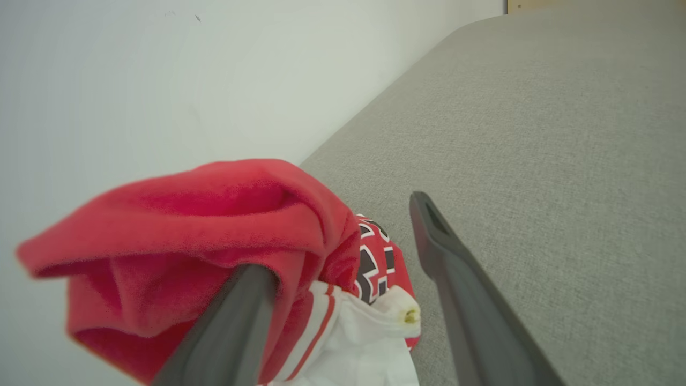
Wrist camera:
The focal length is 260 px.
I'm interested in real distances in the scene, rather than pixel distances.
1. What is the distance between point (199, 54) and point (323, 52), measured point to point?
8.5 inches.
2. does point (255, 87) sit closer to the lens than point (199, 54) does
No.
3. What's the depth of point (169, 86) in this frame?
13.1 inches.
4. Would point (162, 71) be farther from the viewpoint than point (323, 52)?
No.
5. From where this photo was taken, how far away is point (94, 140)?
11.7 inches.
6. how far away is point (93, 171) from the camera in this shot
12.0 inches.
